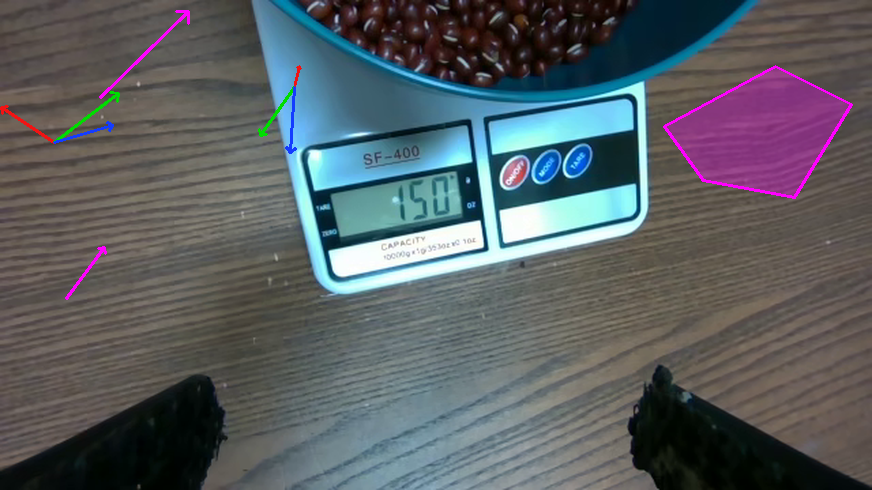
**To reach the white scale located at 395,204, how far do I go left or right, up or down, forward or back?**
1.7 centimetres to the left, 0.7 centimetres up and 10.1 centimetres forward

